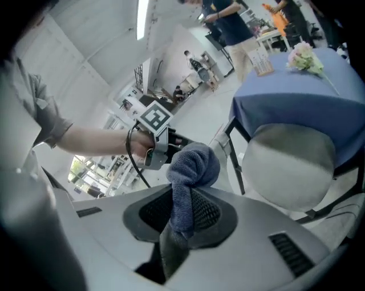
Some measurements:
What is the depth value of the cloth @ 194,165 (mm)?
About 99 millimetres.
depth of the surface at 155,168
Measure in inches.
About 8.3 inches.
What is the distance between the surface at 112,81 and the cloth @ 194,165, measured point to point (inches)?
About 151.4 inches.
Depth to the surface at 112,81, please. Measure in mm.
About 2098 millimetres.
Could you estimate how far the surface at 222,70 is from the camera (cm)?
About 259.7 centimetres.
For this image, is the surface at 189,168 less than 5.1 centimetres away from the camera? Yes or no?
No.
